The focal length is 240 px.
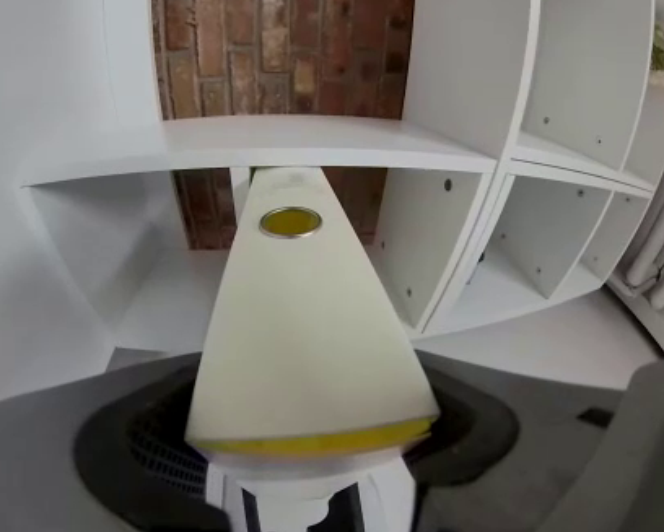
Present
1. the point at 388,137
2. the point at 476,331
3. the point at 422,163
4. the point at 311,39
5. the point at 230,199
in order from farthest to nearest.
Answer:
1. the point at 476,331
2. the point at 230,199
3. the point at 311,39
4. the point at 388,137
5. the point at 422,163

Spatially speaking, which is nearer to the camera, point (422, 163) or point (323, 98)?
point (422, 163)

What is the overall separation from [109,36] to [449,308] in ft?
2.272

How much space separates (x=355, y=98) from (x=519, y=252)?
51.3 cm

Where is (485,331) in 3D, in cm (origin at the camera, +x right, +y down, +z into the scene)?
(51.0, 22.6, 76.9)

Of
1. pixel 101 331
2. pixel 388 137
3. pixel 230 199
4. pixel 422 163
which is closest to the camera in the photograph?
pixel 422 163

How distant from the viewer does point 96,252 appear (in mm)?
263

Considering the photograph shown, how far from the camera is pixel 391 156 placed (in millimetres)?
202

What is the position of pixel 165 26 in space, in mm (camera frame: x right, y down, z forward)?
(-293, -422, 252)

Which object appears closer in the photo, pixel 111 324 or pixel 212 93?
pixel 111 324

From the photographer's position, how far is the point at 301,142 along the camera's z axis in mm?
200

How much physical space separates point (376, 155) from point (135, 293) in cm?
46.2

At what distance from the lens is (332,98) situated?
0.413 m

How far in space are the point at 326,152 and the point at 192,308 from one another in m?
0.343

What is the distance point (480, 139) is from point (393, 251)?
9.88 inches

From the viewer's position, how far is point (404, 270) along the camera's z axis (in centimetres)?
41.7

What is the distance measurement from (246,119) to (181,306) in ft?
1.065

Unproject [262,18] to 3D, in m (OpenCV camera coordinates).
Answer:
(-0.112, -0.431, 0.290)

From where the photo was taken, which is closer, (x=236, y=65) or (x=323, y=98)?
(x=236, y=65)

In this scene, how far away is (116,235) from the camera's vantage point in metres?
0.307

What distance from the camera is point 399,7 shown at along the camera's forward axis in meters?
0.309

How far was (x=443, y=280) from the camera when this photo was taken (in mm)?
322

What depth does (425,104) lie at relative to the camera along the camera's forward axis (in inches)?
12.65
